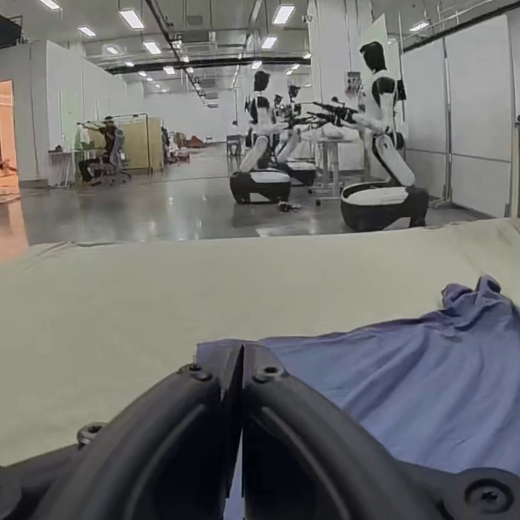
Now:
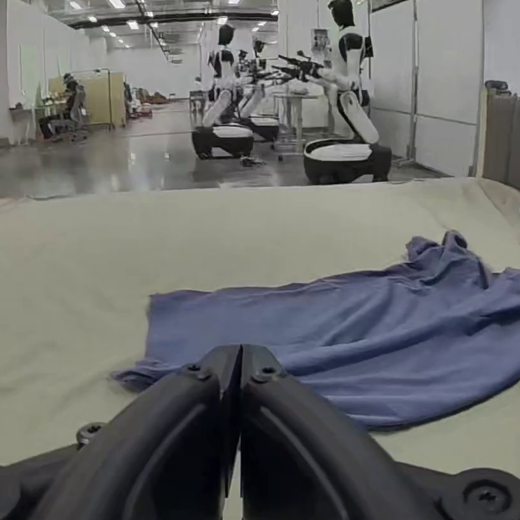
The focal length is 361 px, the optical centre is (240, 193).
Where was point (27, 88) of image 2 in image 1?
[66, 131]
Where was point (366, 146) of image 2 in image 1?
[402, 189]
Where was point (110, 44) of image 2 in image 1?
[148, 89]
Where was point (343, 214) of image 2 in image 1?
[380, 261]
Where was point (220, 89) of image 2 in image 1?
[256, 135]
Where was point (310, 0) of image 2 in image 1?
[341, 43]
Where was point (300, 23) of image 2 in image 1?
[332, 67]
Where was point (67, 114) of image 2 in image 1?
[106, 158]
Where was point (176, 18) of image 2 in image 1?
[212, 63]
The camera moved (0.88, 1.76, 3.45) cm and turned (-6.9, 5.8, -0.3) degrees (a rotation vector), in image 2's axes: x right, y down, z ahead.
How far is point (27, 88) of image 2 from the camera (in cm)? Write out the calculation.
Same point in image 1: (66, 131)
Lens distortion: too large to triangulate
Estimated depth ≈ 662.2 cm
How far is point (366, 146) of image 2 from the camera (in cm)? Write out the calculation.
Same point in image 1: (402, 189)
Lens distortion: too large to triangulate
Estimated depth ≈ 277.7 cm
